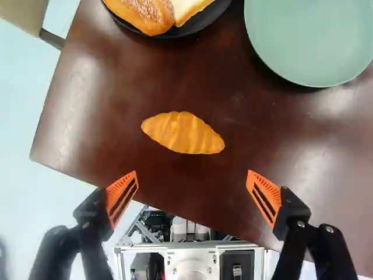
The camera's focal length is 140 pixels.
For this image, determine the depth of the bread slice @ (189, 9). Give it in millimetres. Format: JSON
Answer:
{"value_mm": 232}
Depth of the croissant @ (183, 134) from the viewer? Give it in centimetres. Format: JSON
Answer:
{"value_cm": 21.6}
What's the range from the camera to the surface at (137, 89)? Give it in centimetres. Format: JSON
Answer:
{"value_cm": 26.0}
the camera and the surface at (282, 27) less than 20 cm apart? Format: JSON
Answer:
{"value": false}
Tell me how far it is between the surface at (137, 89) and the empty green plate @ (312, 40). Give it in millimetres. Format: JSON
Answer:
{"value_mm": 334}
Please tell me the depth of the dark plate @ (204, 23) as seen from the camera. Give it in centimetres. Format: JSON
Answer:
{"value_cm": 24.4}
